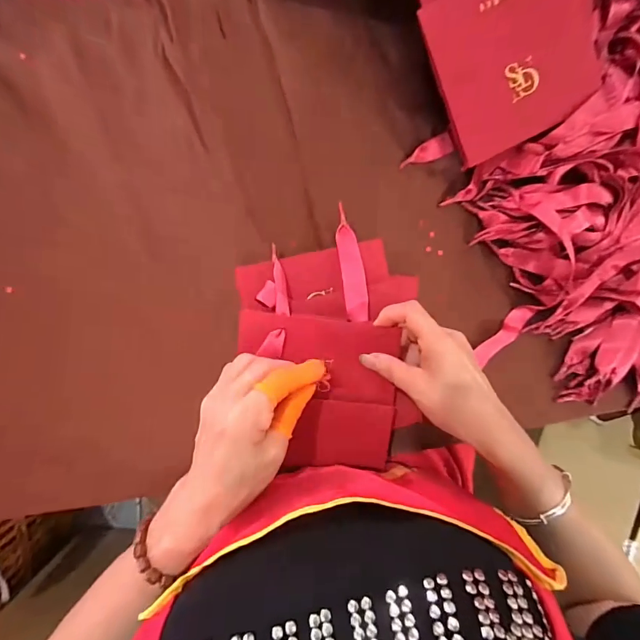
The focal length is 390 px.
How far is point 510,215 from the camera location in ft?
1.204

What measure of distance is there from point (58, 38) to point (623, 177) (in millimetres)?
530

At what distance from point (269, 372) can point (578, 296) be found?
31.3 cm

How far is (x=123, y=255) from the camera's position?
0.861 m

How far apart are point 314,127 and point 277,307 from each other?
19.4 centimetres

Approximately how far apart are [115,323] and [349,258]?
0.818 m

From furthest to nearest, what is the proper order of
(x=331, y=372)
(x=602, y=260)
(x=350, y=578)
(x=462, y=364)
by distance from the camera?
(x=602, y=260) → (x=331, y=372) → (x=462, y=364) → (x=350, y=578)

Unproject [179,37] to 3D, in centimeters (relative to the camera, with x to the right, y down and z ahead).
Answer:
(-13.0, -26.5, 35.9)

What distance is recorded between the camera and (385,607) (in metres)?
0.180

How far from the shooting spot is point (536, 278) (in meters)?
0.389

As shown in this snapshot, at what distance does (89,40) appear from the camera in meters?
0.357

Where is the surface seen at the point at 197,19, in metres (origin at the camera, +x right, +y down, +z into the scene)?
(-0.113, -0.283, 0.358)

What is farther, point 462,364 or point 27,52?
point 27,52

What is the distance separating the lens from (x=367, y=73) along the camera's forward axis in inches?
15.02

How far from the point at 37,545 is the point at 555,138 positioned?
1068 mm

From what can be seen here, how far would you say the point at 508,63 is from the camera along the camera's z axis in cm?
32.9

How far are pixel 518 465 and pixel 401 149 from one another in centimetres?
30.7

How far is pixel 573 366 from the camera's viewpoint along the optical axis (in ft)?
1.292

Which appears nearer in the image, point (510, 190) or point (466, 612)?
point (466, 612)

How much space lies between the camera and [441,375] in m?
0.282

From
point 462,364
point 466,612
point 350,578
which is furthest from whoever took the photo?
point 462,364

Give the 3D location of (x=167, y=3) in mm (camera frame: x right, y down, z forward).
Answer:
(-140, -296, 356)

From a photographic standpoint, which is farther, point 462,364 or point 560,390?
point 560,390
